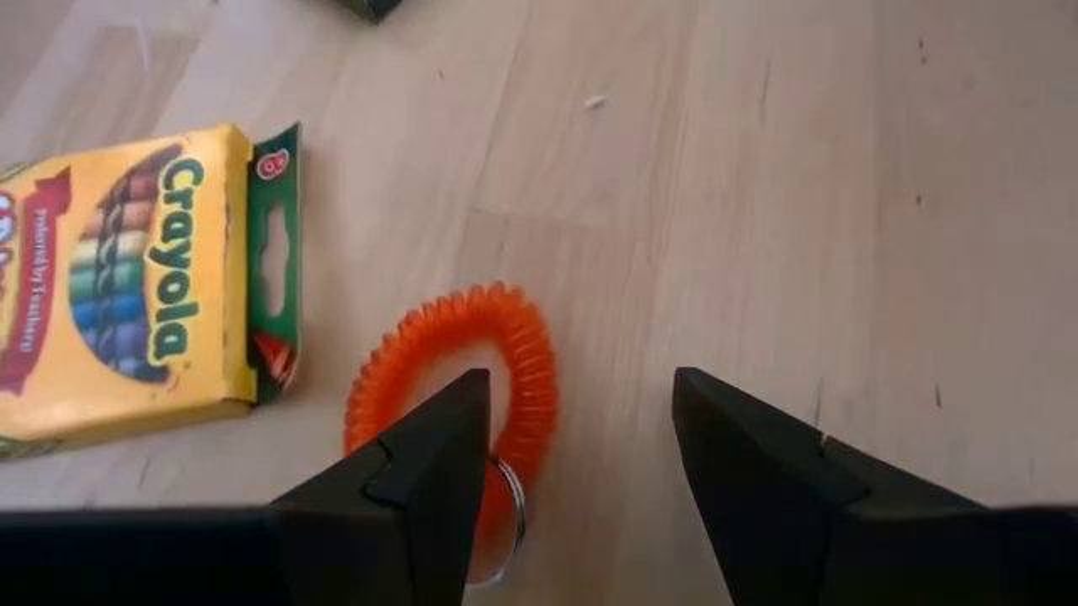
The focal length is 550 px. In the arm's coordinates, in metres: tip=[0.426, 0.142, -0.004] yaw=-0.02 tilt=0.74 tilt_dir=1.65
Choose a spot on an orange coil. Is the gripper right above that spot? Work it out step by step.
Orange coil: pixel (489, 313)
Spot straight below the gripper: (589, 399)
Offset right in the picture ≈ -0.021 m
Offset up in the picture ≈ 0.017 m
Picture right, in the arm's axes = (cos(yaw), sin(yaw)) = (cos(-0.02), sin(-0.02)) = (1.000, -0.020)
Picture up, in the arm's axes = (-sin(yaw), cos(yaw)) = (0.020, 1.000)
Move = offset right × picture right + offset up × picture up = -0.021 × (1.000, -0.020) + 0.017 × (0.020, 1.000) = (-0.021, 0.017) m
Goal = tip + move = (0.426, 0.142) + (-0.021, 0.017) = (0.405, 0.159) m
Distance to move = √((-0.021)² + 0.017²) = 0.027 m
Lined up (within 0.02 m)? 0.027 ≥ 0.02, so no
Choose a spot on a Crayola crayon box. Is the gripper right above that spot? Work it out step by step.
Crayola crayon box: pixel (147, 345)
Spot straight below the gripper: (589, 399)
Offset right in the picture ≈ -0.094 m
Offset up in the picture ≈ 0.009 m
Picture right, in the arm's axes = (cos(yaw), sin(yaw)) = (cos(-0.02), sin(-0.02)) = (1.000, -0.020)
Picture up, in the arm's axes = (-sin(yaw), cos(yaw)) = (0.020, 1.000)
Move = offset right × picture right + offset up × picture up = -0.094 × (1.000, -0.020) + 0.009 × (0.020, 1.000) = (-0.094, 0.011) m
Goal = tip + move = (0.426, 0.142) + (-0.094, 0.011) = (0.332, 0.153) m
Distance to move = √((-0.094)² + 0.011²) = 0.095 m
Lined up (within 0.02 m)? 0.095 ≥ 0.02, so no
